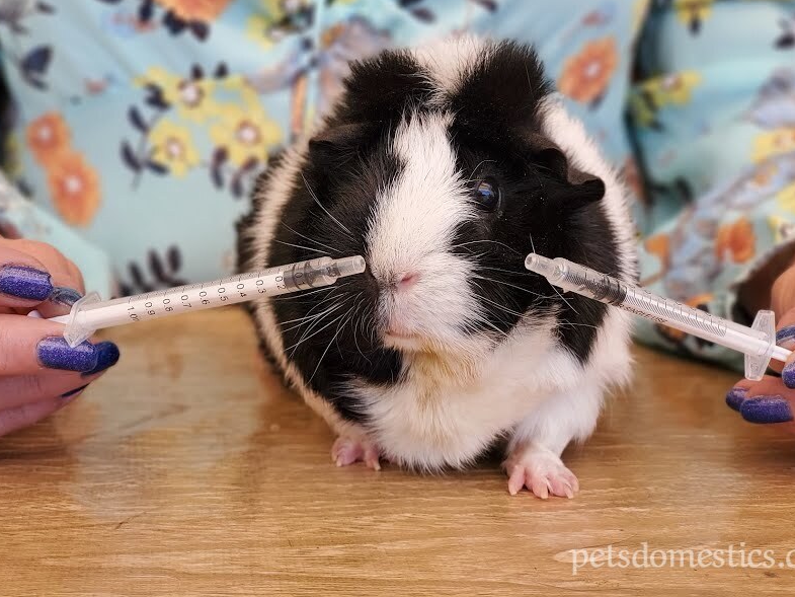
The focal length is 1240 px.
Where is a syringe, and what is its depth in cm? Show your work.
Pixel: (205, 295)
Opposite edges: (55, 320), (366, 264)
Apparent size = sqrt((366 - 55)^2 + (320 - 264)^2) = 316 px
Physical size: about 8.6 cm
Distance from the camera = focal length * physical size / apparent size = 1240 * 8.6 / 316 = 33.7 cm
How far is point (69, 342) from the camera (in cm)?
33.9
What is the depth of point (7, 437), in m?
0.386
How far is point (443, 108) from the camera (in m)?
0.337
